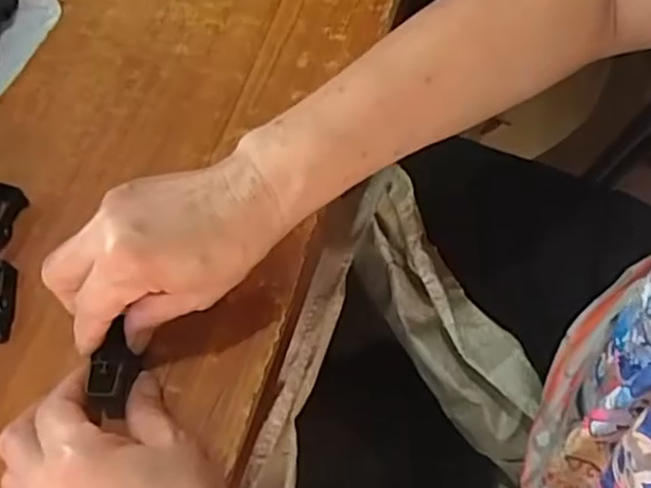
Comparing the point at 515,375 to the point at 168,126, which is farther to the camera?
the point at 515,375

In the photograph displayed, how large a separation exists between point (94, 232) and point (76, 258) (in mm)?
19

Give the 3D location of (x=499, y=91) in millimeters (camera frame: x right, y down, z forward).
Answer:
(94, -82, 363)

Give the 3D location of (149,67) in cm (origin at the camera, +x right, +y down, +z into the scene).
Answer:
(-13.3, -13.3, 51.1)

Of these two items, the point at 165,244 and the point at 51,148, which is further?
the point at 51,148

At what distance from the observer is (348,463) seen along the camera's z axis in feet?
2.666

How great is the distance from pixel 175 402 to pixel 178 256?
11.1 cm

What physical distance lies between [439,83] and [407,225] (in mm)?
231

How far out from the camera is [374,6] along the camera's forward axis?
51.8 cm

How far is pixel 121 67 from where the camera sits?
51.7cm

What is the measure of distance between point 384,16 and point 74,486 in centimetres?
37.9

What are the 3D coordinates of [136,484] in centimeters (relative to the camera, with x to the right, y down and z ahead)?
(-8.8, 11.2, 32.1)

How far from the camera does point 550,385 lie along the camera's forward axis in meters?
0.508

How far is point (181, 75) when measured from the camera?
0.503 m

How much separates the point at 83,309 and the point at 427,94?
21.0 cm

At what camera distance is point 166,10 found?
1.763 ft

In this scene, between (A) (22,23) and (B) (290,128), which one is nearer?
(B) (290,128)

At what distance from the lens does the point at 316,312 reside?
0.507 metres

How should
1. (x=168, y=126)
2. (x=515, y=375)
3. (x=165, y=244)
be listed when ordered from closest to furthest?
1. (x=165, y=244)
2. (x=168, y=126)
3. (x=515, y=375)

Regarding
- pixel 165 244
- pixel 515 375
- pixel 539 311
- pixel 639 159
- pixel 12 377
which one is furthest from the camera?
pixel 639 159

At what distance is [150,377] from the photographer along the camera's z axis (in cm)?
39.4

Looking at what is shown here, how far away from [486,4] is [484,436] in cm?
37.3

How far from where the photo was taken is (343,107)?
1.162ft
